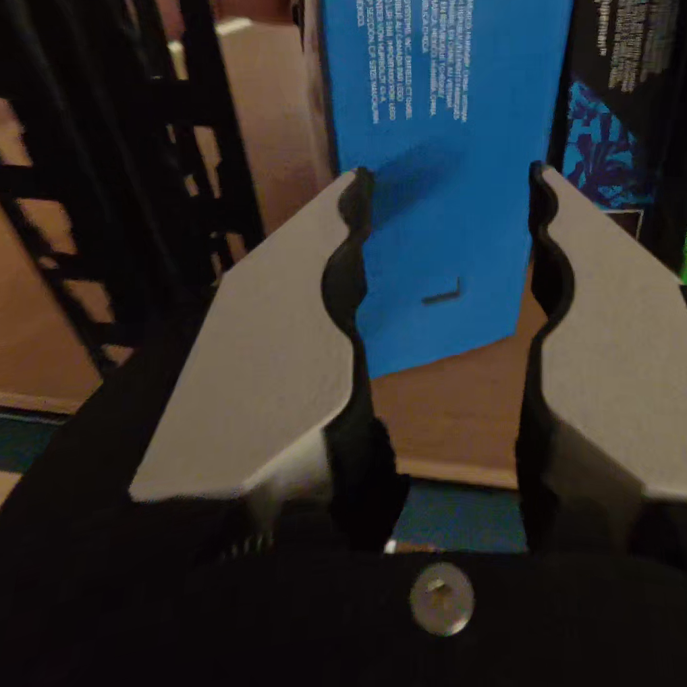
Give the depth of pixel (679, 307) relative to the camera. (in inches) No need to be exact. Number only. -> 3
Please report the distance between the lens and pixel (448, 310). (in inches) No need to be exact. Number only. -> 9
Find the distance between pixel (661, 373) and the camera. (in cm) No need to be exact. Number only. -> 7
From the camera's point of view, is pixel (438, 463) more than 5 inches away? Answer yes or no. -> Yes.
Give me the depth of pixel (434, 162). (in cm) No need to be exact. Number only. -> 17
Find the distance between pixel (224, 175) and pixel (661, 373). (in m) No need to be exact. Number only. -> 0.10
